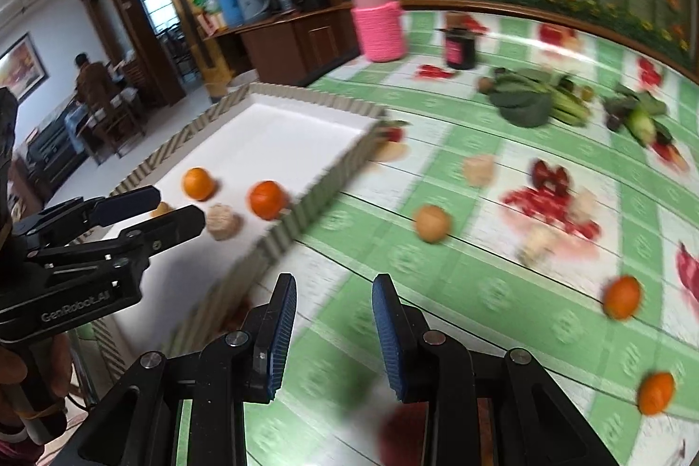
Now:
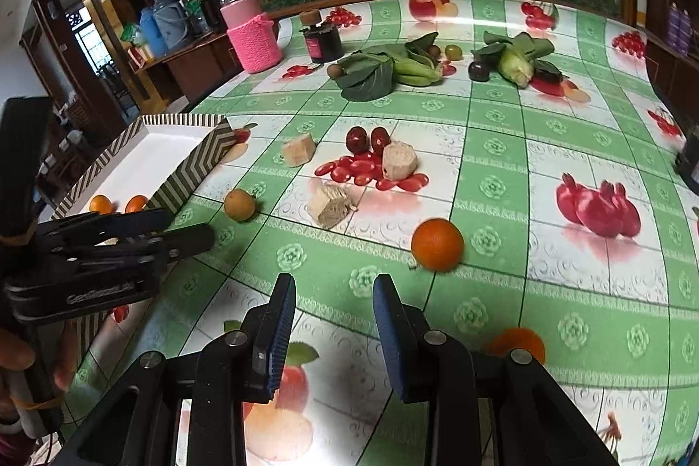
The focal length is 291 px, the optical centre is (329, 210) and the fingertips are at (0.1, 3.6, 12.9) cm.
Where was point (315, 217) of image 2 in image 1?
[515, 252]
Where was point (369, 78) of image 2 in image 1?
[529, 105]
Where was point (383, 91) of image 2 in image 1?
[540, 121]
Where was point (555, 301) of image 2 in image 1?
[672, 351]
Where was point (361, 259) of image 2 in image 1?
[561, 304]
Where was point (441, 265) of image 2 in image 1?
[623, 317]
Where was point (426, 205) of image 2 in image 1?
[603, 256]
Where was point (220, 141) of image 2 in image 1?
[376, 135]
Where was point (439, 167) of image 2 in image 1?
[605, 218]
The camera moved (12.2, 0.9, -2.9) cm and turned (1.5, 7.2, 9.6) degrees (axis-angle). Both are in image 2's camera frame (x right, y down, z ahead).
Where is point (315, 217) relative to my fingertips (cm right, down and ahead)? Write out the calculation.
Same point in image 1: (515, 252)
Lens distortion: too large to triangulate
Depth by eye ~ 19.5 cm
Right of the camera = (x - centre x) * depth / focal length = (315 - 329) * 19.5 / 291 = -0.9 cm
Down from the camera = (y - centre y) * depth / focal length = (217 - 210) * 19.5 / 291 = 0.5 cm
From the fingertips = (right, down, depth) - fingertips = (-0.9, 0.5, 19.5) - (0.1, 3.6, 12.9) = (-1.0, -3.1, 6.6) cm
Would the fingertips close on that exact spot? no
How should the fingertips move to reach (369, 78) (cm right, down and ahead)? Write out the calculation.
Same point in image 1: (529, 105)
Lens distortion: too large to triangulate
Depth by eye ~ 31.5 cm
Right of the camera ~ 4.7 cm
Down from the camera ~ -15.4 cm
From the fingertips = (right, down, depth) - fingertips = (4.7, -15.4, 31.5) - (0.1, 3.6, 12.9) = (4.6, -19.0, 18.6) cm
Would the fingertips close on that exact spot? no
